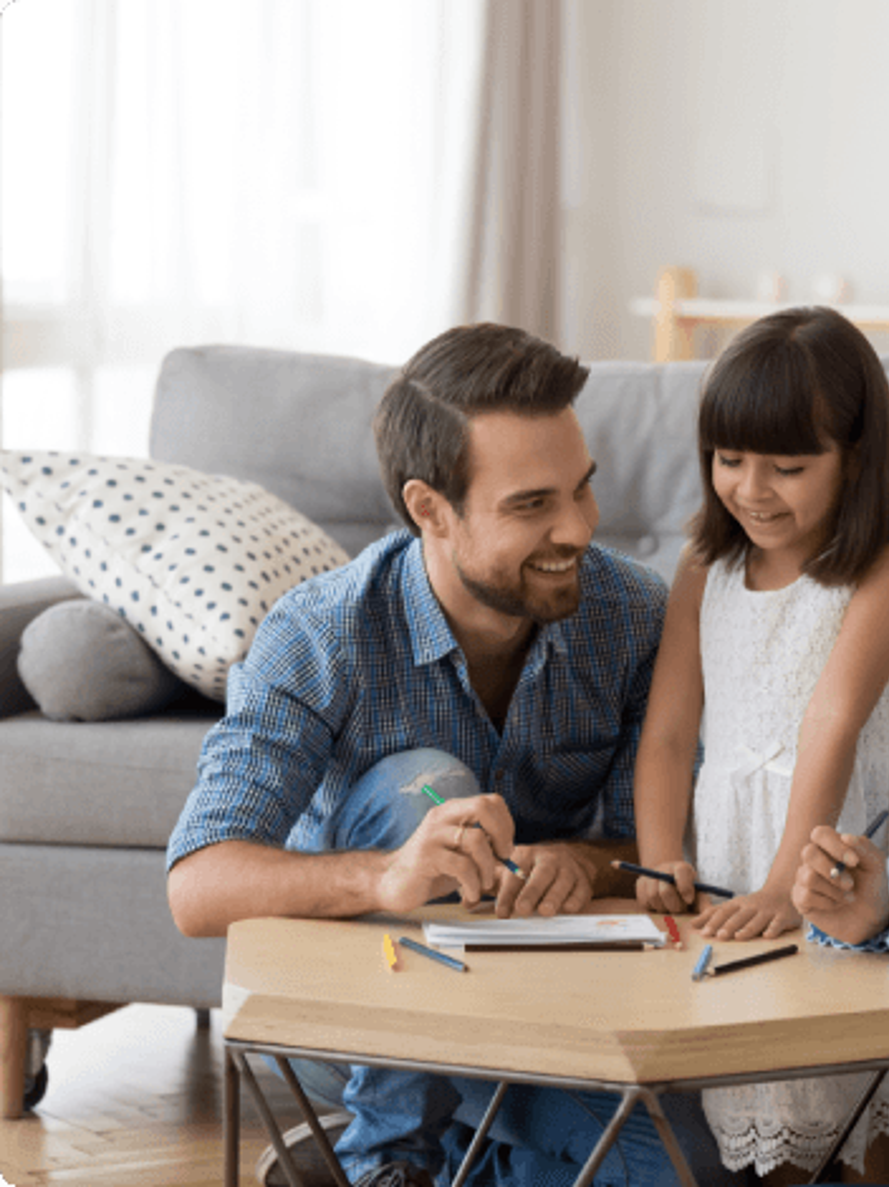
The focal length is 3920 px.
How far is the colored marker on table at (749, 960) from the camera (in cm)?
293.5
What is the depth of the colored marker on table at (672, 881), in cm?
311.4
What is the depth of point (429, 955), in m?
2.916
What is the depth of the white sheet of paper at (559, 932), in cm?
297.6
